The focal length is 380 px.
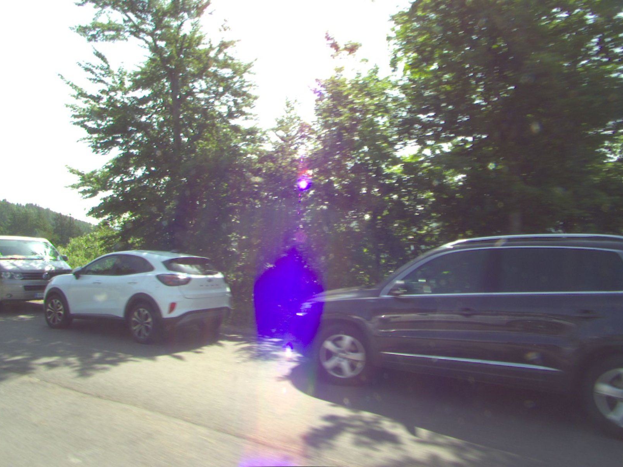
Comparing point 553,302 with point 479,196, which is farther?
point 479,196

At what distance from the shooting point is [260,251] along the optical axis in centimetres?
1164

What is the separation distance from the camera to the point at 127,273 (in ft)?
21.8

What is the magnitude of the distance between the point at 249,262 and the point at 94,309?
4.27m

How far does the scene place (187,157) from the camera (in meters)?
10.6

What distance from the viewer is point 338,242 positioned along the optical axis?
765cm

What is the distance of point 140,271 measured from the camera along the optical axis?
6.43 m

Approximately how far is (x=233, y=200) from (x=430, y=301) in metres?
7.45

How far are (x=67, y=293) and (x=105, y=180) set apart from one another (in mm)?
6245

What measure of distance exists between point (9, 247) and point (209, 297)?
969cm

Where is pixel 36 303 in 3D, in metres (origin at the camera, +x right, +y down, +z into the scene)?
(-8.25, 2.01, 11.02)

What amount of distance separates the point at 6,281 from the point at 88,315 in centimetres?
406

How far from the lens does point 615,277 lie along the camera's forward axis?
3.38m

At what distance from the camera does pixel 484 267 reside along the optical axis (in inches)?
150

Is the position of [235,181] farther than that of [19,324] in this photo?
Yes

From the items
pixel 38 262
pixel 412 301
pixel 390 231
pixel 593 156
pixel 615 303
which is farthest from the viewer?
pixel 38 262

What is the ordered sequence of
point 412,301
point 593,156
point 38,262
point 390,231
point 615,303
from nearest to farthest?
point 615,303 < point 412,301 < point 593,156 < point 390,231 < point 38,262

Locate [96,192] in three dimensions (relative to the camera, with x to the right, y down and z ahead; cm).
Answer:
(-706, -131, 1219)

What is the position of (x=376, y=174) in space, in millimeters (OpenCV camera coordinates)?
(1372, -1205, 8261)

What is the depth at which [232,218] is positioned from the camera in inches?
514

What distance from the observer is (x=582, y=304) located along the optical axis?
340 cm

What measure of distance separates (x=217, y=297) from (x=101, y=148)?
644 centimetres

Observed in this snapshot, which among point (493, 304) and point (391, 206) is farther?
point (391, 206)
